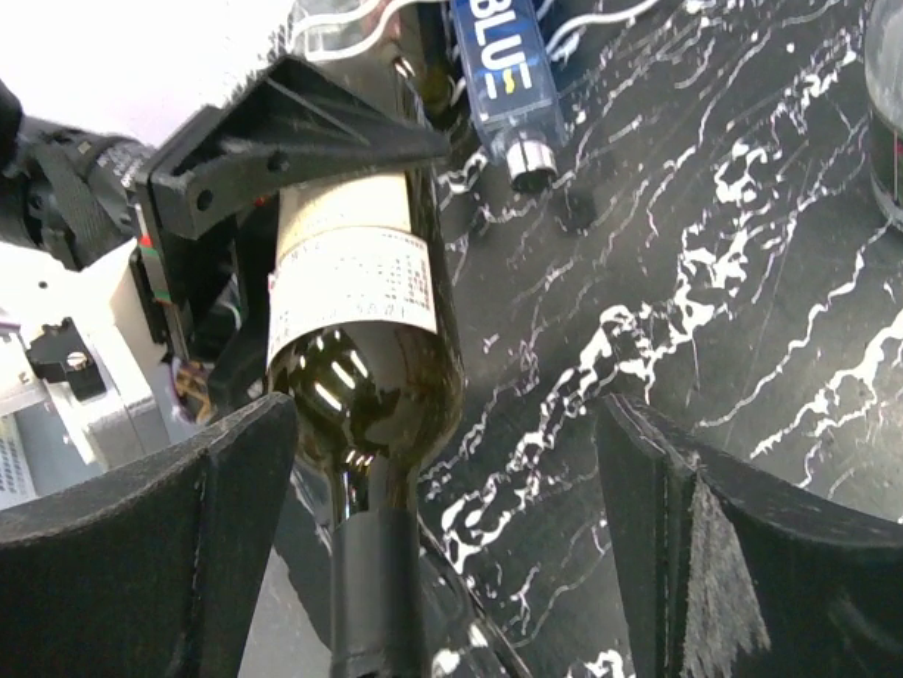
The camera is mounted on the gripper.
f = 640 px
With the photo rotated by one half turn, is the wine bottle seen at [364, 367] to the right or left of the blue bottle seen at [517, 117]?
right
If the aim is to nudge the blue bottle seen at [517, 117] so it ends up further from the wine bottle seen at [364, 367], should the gripper contact the blue bottle seen at [517, 117] on its left or right side from the camera's perspective?
left
If a depth map placed the blue bottle seen at [517, 117] at the distance where the wine bottle seen at [364, 367] really is, would the mapped distance for the blue bottle seen at [517, 117] be too high or too low?
too low
